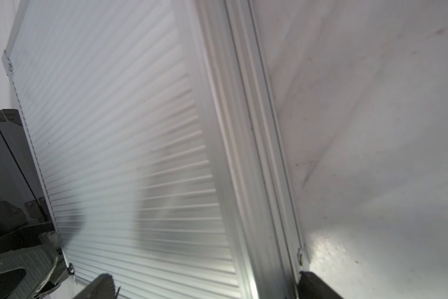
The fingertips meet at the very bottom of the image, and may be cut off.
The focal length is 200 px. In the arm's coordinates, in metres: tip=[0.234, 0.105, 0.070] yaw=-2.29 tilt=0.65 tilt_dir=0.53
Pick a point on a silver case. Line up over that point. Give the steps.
Silver case: pixel (140, 151)
Spot straight below the gripper: (218, 270)
Gap right in the image ≈ -0.040 m
Gap up in the image ≈ 0.057 m
Image right, in the arm's axes = (cos(yaw), sin(yaw)) = (cos(-2.29), sin(-2.29)) = (-0.659, -0.752)
Image up, in the arm's axes = (-sin(yaw), cos(yaw)) = (0.752, -0.659)
Move = gap right × image right + gap up × image up = -0.040 × (-0.659, -0.752) + 0.057 × (0.752, -0.659) = (0.069, -0.007) m
Target = tip + move = (0.234, 0.105) + (0.069, -0.007) = (0.303, 0.098) m
Distance to move = √(0.069² + (-0.007)²) = 0.069 m
Lined up before moving (within 0.02 m)? 0.069 ≥ 0.02, so no
